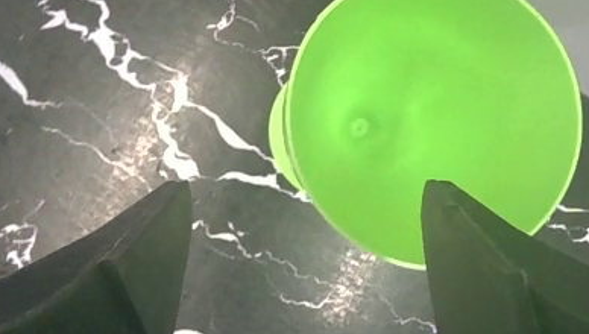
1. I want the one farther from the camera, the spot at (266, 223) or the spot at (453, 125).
The spot at (266, 223)
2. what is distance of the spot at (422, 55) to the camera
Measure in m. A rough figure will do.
About 0.21 m
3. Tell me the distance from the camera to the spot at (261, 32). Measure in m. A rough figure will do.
About 0.34 m
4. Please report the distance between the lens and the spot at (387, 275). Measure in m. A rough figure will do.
About 0.35 m
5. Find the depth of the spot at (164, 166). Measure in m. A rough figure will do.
About 0.33 m
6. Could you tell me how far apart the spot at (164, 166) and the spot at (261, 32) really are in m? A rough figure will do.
About 0.08 m
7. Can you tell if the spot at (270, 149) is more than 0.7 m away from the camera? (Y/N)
N
